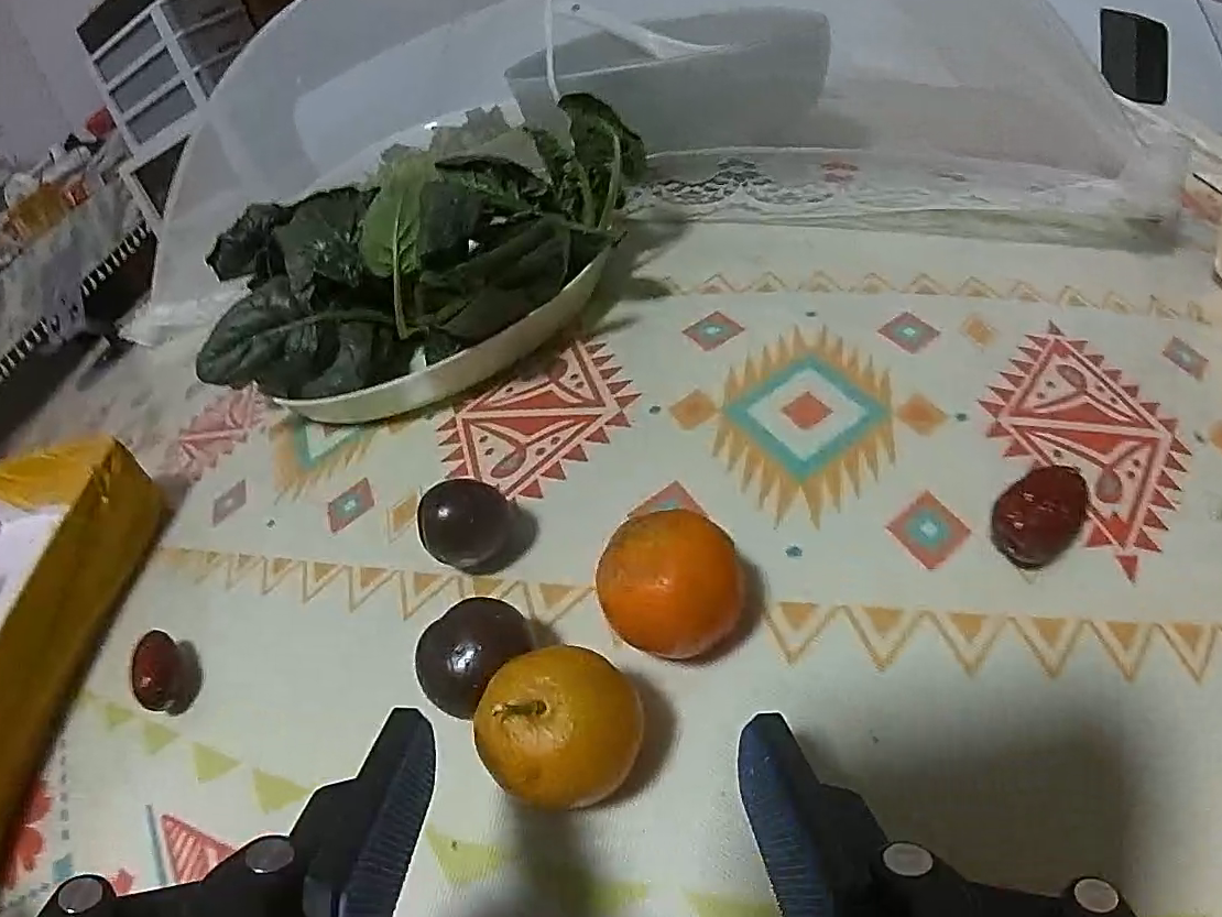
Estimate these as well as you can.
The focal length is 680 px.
Judging by the image, how wide do you think the orange @ [559, 721] is?
[1] 0.03 m [2] 0.10 m [3] 0.06 m
Answer: 1
